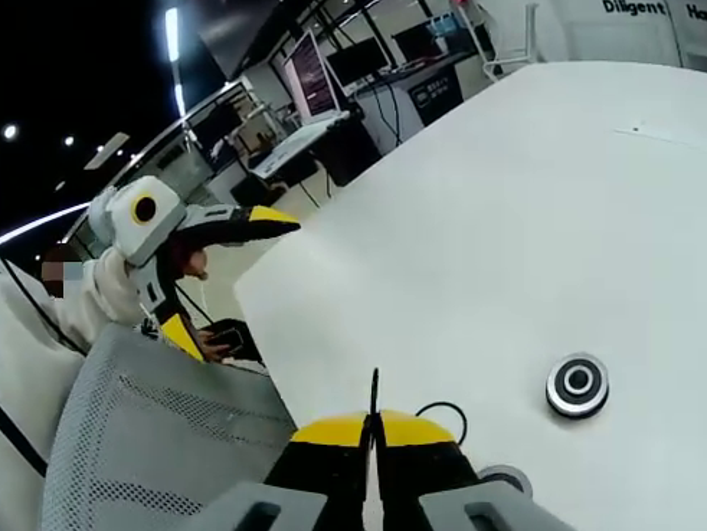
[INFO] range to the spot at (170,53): 2.40 m
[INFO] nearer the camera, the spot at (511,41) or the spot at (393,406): The spot at (393,406)
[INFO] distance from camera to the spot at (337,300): 0.35 m
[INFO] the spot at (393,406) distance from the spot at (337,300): 0.16 m
